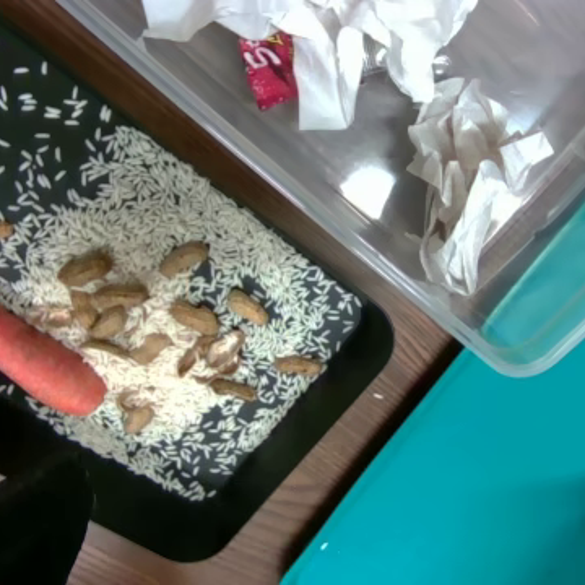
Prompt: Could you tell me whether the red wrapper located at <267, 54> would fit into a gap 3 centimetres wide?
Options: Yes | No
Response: Yes

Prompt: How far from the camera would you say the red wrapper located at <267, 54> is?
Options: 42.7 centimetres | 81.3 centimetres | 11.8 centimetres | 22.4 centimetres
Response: 22.4 centimetres

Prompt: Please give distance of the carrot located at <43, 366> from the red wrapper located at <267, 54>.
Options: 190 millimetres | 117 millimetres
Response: 190 millimetres

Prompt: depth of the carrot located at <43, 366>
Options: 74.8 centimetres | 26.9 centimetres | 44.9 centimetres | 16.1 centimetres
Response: 26.9 centimetres

